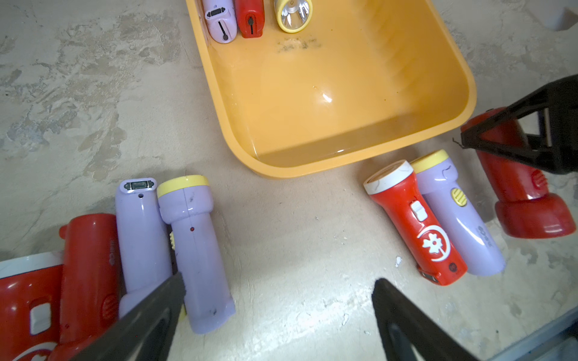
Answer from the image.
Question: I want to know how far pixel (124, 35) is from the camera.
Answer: about 255 mm

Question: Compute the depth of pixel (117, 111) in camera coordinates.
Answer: about 228 mm

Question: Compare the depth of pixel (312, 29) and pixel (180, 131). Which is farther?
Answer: pixel (312, 29)

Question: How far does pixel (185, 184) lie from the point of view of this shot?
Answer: about 172 mm

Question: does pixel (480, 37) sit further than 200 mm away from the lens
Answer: yes

